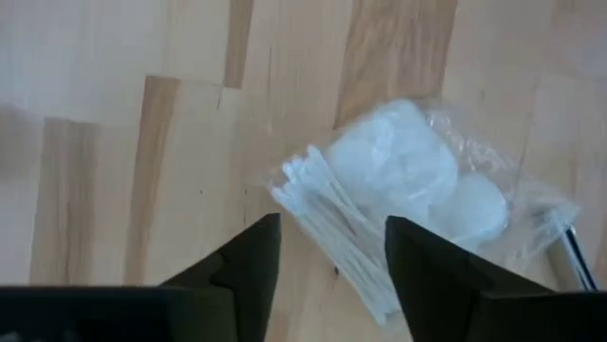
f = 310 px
1. the depth at the wooden bench seen at (x=113, y=113)?
14 centimetres
2. What's the depth to the white crinkly plastic packet seen at (x=408, y=199)?
13 centimetres
3. Let me know the depth of the spot at (x=450, y=276).
7 centimetres
4. How far would I have to move to get from the wooden bench seen at (x=113, y=113) to the white crinkly plastic packet seen at (x=408, y=199) in a straight line?
14 centimetres
5. How far into the scene is the spot at (x=3, y=119), counting from the camera?
14 centimetres
6. How far is the spot at (x=128, y=131) away from the spot at (x=450, y=276)?
14 centimetres
7. I want to know how far the spot at (x=575, y=158) is from the camera.
14 centimetres
